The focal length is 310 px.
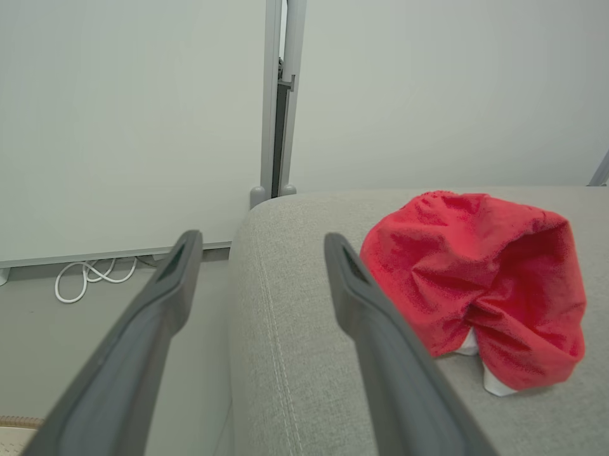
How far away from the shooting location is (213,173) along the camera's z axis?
71.6 cm

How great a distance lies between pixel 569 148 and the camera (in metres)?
1.00

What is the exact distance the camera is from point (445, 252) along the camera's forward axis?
0.23m

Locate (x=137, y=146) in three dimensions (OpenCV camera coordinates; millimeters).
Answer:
(-363, -178, 628)

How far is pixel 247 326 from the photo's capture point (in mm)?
323

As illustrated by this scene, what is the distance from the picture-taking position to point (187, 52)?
0.57 m

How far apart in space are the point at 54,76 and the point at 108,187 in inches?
9.47

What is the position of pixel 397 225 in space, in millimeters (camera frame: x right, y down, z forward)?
(77, -2, 270)

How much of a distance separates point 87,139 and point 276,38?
44.3cm

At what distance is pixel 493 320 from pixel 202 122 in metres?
0.62

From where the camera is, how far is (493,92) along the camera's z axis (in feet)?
2.66

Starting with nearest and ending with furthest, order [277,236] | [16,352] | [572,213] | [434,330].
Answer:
[434,330] < [277,236] < [572,213] < [16,352]

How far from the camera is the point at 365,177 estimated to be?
0.85 meters

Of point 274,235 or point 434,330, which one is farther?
point 274,235

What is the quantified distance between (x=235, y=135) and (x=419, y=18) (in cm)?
45.7

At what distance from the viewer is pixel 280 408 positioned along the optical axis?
0.771 ft

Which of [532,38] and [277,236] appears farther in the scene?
[532,38]

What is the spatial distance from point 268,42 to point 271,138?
19.6 centimetres

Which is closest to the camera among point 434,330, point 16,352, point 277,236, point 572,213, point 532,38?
point 434,330

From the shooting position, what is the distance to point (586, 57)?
830 millimetres

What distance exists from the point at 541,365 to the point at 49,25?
31.14 inches

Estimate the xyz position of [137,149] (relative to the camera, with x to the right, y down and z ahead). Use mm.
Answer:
(-365, -173, 631)

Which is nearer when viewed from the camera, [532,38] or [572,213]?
[572,213]
